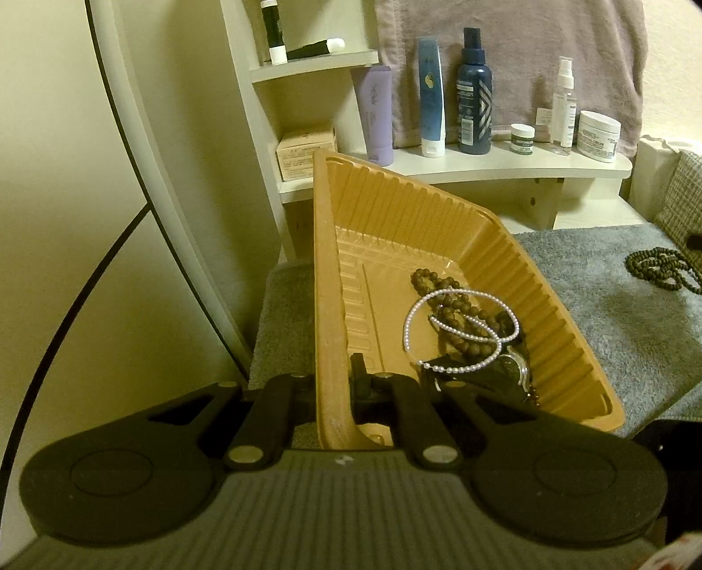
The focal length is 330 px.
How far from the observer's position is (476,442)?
64 mm

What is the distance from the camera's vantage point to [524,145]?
0.329 metres

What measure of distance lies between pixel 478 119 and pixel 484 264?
0.541ft

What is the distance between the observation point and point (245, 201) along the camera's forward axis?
16.42 inches

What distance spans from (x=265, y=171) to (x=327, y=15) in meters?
0.193

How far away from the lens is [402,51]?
290mm

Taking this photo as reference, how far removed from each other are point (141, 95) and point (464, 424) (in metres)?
0.445

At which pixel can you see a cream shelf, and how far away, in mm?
(486, 164), 321 mm

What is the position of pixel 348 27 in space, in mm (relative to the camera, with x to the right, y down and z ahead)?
(-2, -281, 280)

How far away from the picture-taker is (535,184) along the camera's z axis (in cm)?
37.5

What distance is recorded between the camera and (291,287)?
1.121 feet

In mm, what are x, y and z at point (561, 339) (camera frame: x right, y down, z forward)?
(141, 37, 186)

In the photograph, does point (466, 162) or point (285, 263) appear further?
point (285, 263)

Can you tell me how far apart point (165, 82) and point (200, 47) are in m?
0.061

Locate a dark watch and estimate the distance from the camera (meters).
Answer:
(504, 375), 0.201 meters

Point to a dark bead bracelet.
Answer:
(664, 269)

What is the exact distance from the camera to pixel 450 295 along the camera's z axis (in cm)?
27.4

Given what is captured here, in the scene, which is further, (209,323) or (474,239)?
(209,323)

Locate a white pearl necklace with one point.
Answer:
[458,332]

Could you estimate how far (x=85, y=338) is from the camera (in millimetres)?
227

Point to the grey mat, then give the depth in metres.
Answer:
(619, 318), 0.255 metres

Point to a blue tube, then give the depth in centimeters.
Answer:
(430, 98), 30.1 centimeters
